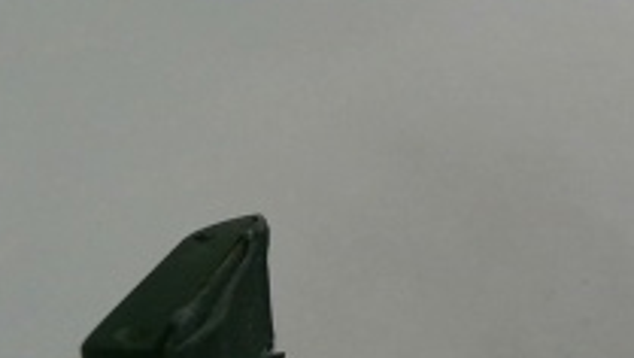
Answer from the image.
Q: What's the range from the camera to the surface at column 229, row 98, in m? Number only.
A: 0.220
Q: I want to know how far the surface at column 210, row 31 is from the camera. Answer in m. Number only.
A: 0.243
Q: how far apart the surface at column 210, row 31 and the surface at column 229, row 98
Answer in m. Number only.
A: 0.036
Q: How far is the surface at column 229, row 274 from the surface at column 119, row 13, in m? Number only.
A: 0.192
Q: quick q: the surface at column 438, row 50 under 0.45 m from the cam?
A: Yes.
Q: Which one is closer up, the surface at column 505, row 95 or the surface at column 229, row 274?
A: surface at column 229, row 274
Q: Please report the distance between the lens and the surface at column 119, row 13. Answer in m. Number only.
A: 0.254
